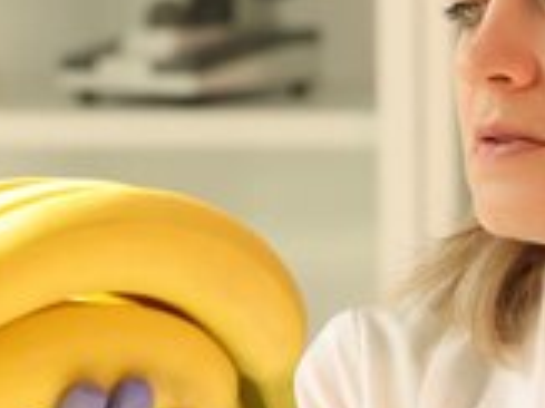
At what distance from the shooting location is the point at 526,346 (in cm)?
171

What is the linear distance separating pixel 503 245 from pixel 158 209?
517 millimetres

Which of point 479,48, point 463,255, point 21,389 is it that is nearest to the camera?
point 21,389

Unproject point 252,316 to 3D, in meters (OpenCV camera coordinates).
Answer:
(-0.01, 0.05, 1.28)

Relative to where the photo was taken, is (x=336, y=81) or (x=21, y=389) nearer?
(x=21, y=389)

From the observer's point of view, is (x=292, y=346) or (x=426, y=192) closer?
(x=292, y=346)

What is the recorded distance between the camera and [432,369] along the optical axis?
1.72 meters

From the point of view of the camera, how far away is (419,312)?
5.84 feet

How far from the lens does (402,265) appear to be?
2.68m

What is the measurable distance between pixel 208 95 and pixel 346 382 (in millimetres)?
1076

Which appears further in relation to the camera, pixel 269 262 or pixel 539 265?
pixel 539 265

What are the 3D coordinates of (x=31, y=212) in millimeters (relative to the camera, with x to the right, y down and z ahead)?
(-101, 3, 1213)

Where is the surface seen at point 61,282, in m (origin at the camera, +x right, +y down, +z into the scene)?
(-0.09, 0.03, 1.21)

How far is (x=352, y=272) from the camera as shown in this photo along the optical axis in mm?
2894

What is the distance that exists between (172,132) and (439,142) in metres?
0.27

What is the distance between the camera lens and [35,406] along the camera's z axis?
1.20 meters

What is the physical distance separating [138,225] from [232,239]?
0.18 feet

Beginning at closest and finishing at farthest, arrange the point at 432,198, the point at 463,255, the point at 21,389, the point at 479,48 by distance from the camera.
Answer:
the point at 21,389
the point at 479,48
the point at 463,255
the point at 432,198

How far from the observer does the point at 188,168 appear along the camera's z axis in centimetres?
293

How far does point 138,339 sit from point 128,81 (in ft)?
5.24

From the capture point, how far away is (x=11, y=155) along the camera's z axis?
2.93 metres

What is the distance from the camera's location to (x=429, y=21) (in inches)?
103

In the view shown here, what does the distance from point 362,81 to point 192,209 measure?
1601mm
